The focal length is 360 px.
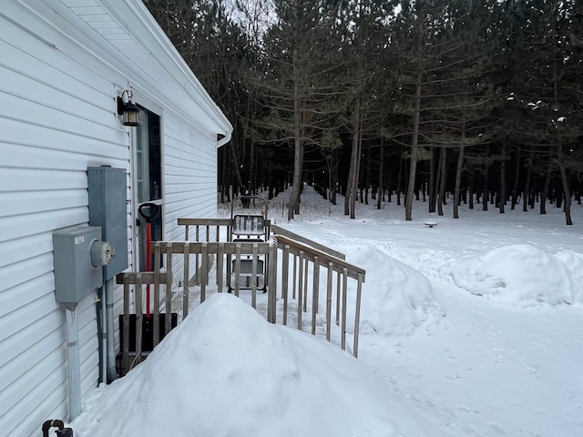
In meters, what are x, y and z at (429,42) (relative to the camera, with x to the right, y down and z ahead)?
(5.69, -7.27, 14.97)

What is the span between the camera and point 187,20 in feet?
57.1

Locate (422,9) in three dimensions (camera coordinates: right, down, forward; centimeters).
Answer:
(535, -856, 1487)

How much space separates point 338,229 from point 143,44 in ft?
35.6

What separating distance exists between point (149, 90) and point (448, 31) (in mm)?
14924

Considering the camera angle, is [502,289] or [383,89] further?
[383,89]

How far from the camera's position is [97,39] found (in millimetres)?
2760

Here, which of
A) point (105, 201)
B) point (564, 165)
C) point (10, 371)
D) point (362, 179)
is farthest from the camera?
point (362, 179)

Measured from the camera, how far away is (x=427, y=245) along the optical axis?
991 cm

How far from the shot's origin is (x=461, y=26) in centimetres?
1538

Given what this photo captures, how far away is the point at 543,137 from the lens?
14.8 meters

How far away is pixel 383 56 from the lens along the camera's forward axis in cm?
1666

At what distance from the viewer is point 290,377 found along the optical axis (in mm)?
2176

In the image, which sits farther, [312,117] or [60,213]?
[312,117]

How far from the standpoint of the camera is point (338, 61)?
15539mm

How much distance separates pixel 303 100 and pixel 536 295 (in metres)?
11.4

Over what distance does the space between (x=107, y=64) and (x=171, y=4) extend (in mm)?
17228

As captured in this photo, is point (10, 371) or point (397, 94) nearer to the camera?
point (10, 371)

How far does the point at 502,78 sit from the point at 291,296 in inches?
691

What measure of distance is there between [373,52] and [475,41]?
13.6 ft

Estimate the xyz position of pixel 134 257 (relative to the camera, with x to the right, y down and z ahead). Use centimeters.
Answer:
(-160, 39, 370)

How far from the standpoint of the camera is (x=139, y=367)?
8.29ft

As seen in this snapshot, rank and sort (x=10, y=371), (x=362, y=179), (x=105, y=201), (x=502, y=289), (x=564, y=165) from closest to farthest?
(x=10, y=371)
(x=105, y=201)
(x=502, y=289)
(x=564, y=165)
(x=362, y=179)
